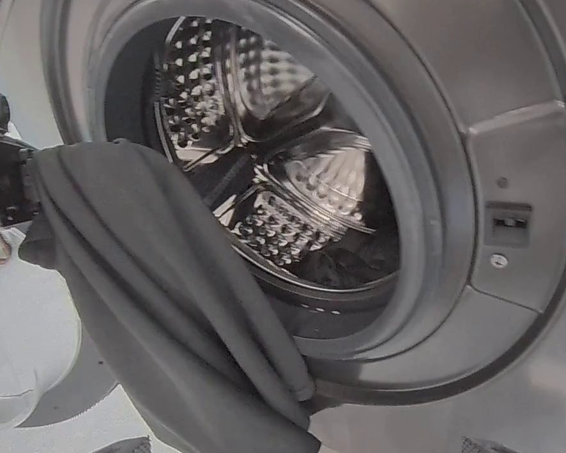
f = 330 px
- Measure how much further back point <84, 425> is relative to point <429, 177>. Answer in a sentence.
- It's 55 centimeters farther away.
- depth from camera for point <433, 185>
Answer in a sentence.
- That's 15 centimeters.
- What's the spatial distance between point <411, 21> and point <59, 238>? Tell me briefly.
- Around 22 centimeters.
